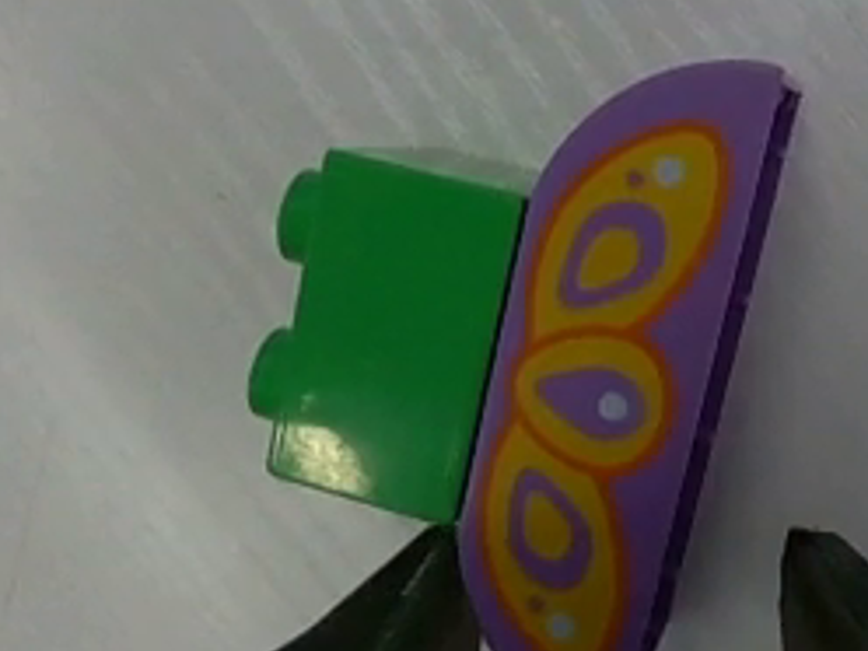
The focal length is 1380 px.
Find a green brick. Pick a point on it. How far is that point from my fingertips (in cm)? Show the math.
Where the fingertips would meet: at (625, 558), depth ≈ 14.9 cm
Green brick: at (369, 386), depth ≈ 12.7 cm
Forward = object depth - fingertip depth = 12.7 - 14.9 = -2.2 cm
Right of the fingertips ≈ -2.3 cm
Down from the fingertips ≈ -1.9 cm
Straight-line distance = √(forward² + right² + down²) = √((-2.2)² + (-2.3)² + (-1.9)²) = 3.7 cm
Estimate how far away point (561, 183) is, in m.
0.121
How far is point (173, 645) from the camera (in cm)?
16.9
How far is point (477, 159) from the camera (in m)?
0.151
